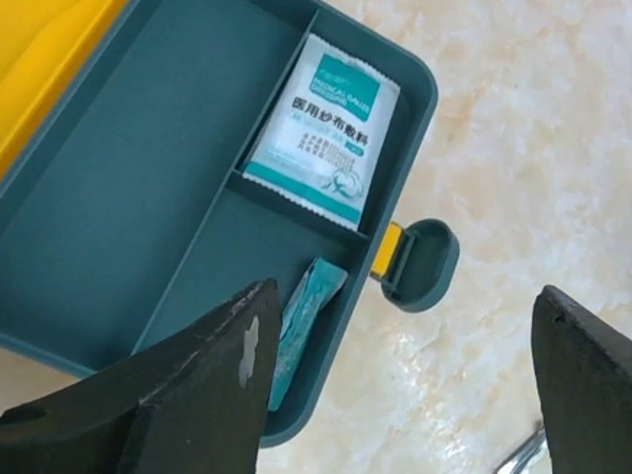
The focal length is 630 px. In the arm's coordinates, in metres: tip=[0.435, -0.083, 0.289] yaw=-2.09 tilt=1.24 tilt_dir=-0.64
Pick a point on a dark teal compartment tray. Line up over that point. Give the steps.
Dark teal compartment tray: at (122, 231)
Going straight down, the gripper lands at: (250, 393)
Gap right in the picture ≈ -0.078 m
Gap up in the picture ≈ 0.059 m
Picture right, in the arm's axes = (cos(yaw), sin(yaw)) = (cos(-2.09), sin(-2.09)) = (-0.496, -0.868)
Picture up, in the arm's axes = (-sin(yaw), cos(yaw)) = (0.868, -0.496)
Move = gap right × picture right + gap up × picture up = -0.078 × (-0.496, -0.868) + 0.059 × (0.868, -0.496) = (0.090, 0.038) m
Goal = tip + move = (0.435, -0.083) + (0.090, 0.038) = (0.525, -0.045) m
Distance to move = √(0.090² + 0.038²) = 0.098 m
Lined up already (within 0.02 m)? 0.098 ≥ 0.02, so no
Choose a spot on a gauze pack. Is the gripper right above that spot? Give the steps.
Gauze pack: at (315, 154)
Going straight down, the gripper lands at: (250, 393)
Gap right in the picture ≈ 0.006 m
Gap up in the picture ≈ 0.105 m
Picture right, in the arm's axes = (cos(yaw), sin(yaw)) = (cos(-2.09), sin(-2.09)) = (-0.496, -0.868)
Picture up, in the arm's axes = (-sin(yaw), cos(yaw)) = (0.868, -0.496)
Move = gap right × picture right + gap up × picture up = 0.006 × (-0.496, -0.868) + 0.105 × (0.868, -0.496) = (0.088, -0.057) m
Goal = tip + move = (0.435, -0.083) + (0.088, -0.057) = (0.523, -0.140) m
Distance to move = √(0.088² + (-0.057)²) = 0.105 m
Lined up (within 0.02 m)? 0.105 ≥ 0.02, so no
